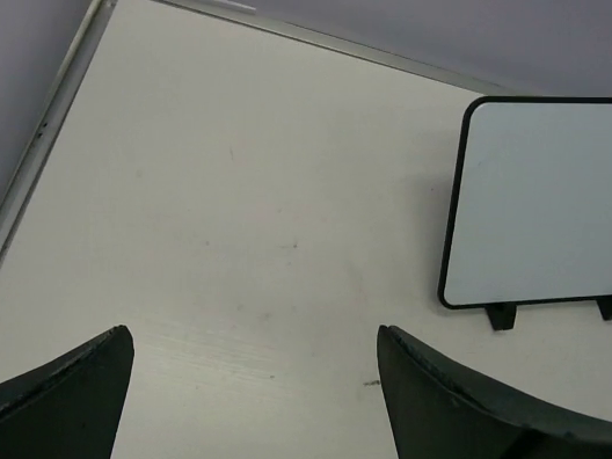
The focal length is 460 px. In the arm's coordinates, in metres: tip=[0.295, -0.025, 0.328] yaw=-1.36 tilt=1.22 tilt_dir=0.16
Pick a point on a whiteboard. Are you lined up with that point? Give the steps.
Whiteboard: pixel (546, 225)
Where the gripper would land if lowered vertically: (225, 405)
Error right in the picture ≈ 0.315 m
Error up in the picture ≈ 0.176 m
Picture right, in the arm's axes = (cos(yaw), sin(yaw)) = (cos(-1.36), sin(-1.36)) = (0.209, -0.978)
Picture up, in the arm's axes = (-sin(yaw), cos(yaw)) = (0.978, 0.209)
Move = error right × picture right + error up × picture up = 0.315 × (0.209, -0.978) + 0.176 × (0.978, 0.209) = (0.238, -0.271) m
Goal = tip + move = (0.295, -0.025) + (0.238, -0.271) = (0.533, -0.296) m
Distance to move = √(0.238² + (-0.271)²) = 0.361 m
Lined up (within 0.02 m)? 0.361 ≥ 0.02, so no
